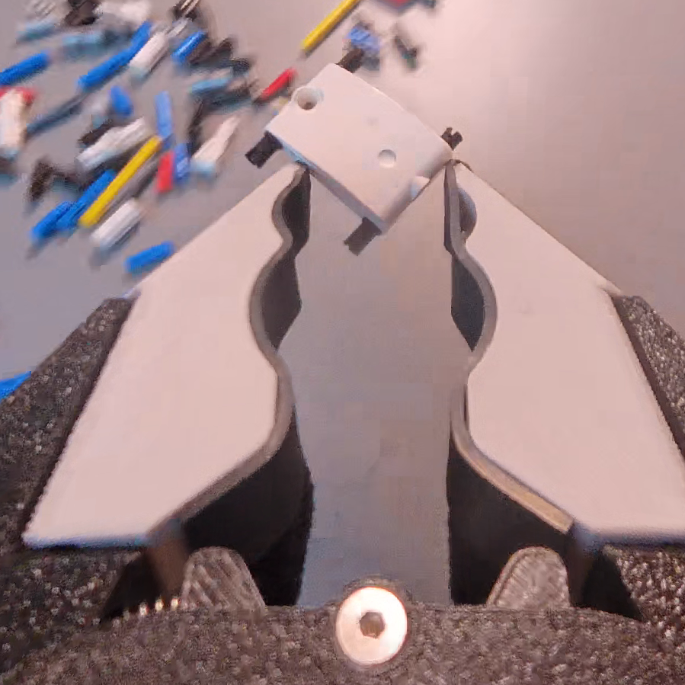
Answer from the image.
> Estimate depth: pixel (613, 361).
Approximately 8.3cm.
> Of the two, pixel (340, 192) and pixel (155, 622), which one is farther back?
I think pixel (340, 192).
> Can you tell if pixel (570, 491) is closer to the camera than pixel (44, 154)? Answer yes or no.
yes
